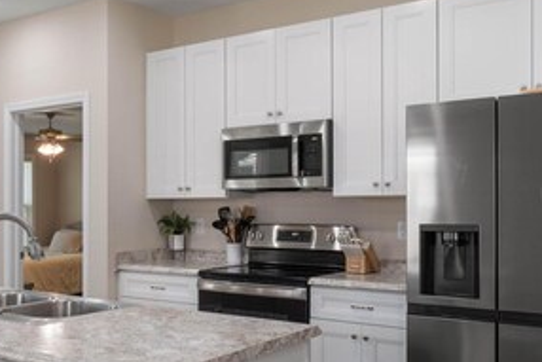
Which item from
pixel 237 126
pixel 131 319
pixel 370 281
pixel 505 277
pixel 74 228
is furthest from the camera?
pixel 74 228

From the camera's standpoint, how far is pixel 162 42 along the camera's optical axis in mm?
5081

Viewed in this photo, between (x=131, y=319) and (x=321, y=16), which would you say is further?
(x=321, y=16)

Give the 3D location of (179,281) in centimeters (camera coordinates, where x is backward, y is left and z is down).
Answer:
(-430, 59, 64)

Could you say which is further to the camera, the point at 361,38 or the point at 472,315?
the point at 361,38

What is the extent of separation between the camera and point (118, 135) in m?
4.60

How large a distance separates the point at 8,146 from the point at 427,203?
3.34m

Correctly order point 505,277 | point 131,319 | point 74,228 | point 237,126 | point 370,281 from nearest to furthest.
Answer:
point 131,319
point 505,277
point 370,281
point 237,126
point 74,228

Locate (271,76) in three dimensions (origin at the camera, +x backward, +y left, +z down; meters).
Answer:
(-4.33, 0.00, -0.65)

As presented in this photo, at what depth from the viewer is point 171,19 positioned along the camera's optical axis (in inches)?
204

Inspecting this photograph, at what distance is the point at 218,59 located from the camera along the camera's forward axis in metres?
4.53

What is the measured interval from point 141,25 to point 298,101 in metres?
1.43

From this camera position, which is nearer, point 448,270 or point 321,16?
point 448,270

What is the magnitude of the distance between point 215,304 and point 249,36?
1.70 meters

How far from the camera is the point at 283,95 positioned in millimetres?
4277

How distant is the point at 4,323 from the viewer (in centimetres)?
224

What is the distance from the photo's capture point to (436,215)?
3.21 metres

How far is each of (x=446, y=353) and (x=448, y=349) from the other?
0.07ft

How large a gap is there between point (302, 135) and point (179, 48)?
1188 millimetres

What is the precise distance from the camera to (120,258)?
4.58 metres

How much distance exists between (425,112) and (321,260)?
147 cm

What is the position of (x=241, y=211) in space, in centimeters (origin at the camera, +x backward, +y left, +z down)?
(-478, 21, 21)

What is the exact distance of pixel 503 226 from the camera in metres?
3.05
